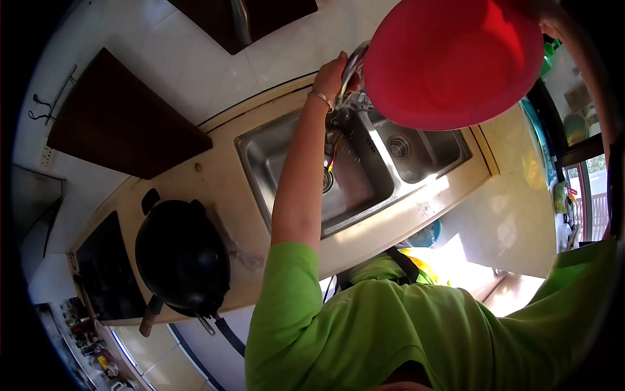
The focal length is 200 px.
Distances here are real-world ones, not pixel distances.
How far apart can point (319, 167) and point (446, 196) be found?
17.74 inches

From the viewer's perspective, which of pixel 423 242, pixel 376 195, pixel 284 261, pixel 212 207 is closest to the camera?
pixel 284 261

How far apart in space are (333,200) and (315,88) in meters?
0.491

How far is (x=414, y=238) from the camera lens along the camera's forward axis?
1.013 meters

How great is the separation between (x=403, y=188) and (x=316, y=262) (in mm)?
415

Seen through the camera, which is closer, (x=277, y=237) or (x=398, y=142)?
(x=277, y=237)

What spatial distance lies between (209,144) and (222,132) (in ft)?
0.174

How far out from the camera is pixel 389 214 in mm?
510

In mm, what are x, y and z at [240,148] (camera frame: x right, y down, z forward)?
(-231, -121, 565)

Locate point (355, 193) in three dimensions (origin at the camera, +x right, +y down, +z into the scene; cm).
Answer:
(13.8, 1.4, 73.3)

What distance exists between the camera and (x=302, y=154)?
0.991ft

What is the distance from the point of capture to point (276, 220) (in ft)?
0.916

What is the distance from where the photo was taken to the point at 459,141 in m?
0.562

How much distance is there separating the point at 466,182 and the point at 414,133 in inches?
11.47

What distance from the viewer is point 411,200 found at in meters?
0.520

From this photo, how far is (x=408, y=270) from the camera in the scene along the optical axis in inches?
14.80

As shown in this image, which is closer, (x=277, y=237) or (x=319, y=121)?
(x=277, y=237)

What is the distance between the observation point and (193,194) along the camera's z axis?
1.721ft

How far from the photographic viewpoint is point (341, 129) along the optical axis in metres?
0.738

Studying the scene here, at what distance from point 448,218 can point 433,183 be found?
61.0cm

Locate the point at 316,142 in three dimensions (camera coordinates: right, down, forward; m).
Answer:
(-0.002, -0.075, 0.317)

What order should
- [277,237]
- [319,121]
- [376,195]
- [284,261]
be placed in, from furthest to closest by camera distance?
[376,195]
[319,121]
[277,237]
[284,261]

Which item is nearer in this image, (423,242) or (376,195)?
(376,195)
